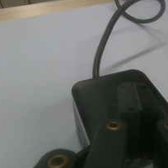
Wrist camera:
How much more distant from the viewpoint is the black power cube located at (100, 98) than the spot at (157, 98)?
2.0 cm.
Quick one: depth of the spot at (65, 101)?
19.4 cm.
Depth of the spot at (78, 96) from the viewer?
12.3 cm.
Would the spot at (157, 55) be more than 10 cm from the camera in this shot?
Yes.
